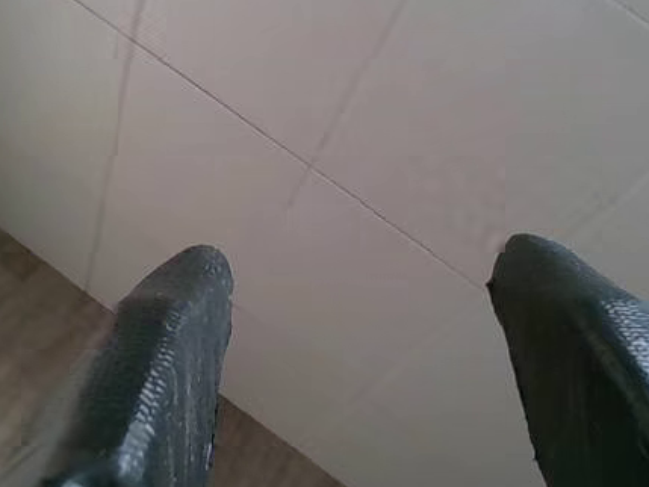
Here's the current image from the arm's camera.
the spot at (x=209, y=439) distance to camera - 8.4 cm
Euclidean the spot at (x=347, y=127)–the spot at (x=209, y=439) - 41.3 cm
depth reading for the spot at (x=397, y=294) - 57.0 cm
